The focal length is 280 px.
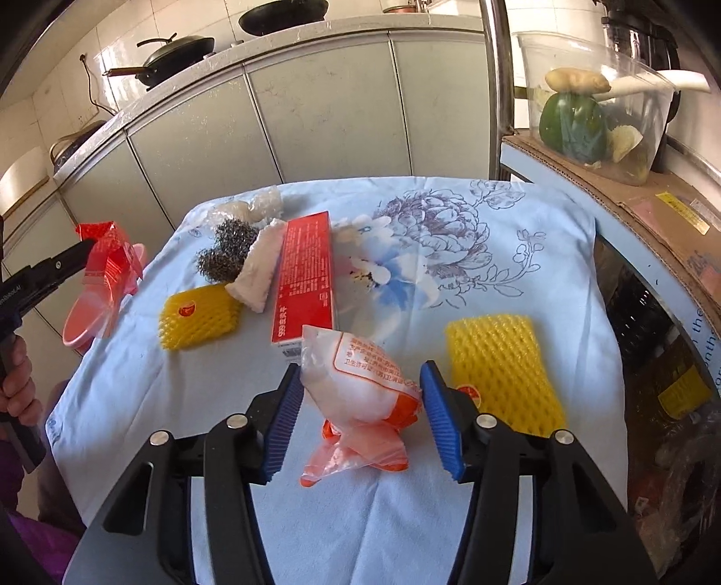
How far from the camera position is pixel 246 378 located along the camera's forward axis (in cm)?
17.3

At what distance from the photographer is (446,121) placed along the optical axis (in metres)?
0.71

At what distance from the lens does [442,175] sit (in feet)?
2.78

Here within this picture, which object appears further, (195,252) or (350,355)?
(195,252)

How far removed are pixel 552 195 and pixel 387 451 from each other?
27.4 cm

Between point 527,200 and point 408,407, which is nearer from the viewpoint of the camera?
point 408,407

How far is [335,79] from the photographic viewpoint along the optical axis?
0.57m

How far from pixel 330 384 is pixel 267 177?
2.522 feet

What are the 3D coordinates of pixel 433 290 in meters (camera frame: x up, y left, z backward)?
(0.005, -0.052, -0.195)

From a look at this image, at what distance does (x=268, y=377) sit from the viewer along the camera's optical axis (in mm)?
171

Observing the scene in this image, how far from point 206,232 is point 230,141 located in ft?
1.53

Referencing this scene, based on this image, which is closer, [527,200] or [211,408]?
[211,408]

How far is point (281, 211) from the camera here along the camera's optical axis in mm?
289

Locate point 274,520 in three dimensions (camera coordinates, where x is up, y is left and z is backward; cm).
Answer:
(-11.9, 4.6, -10.6)

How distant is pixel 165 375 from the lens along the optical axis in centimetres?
18.3

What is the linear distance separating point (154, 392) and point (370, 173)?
0.80 meters

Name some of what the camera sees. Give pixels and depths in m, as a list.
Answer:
- steel scourer [225, 257]: 0.216 m
- blue floral cloth [451, 252]: 0.218 m
- red box [307, 284]: 0.189 m
- white wad [259, 275]: 0.217 m
- white-and-orange plastic bag [361, 383]: 0.107 m

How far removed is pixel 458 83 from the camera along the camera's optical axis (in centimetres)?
61.9
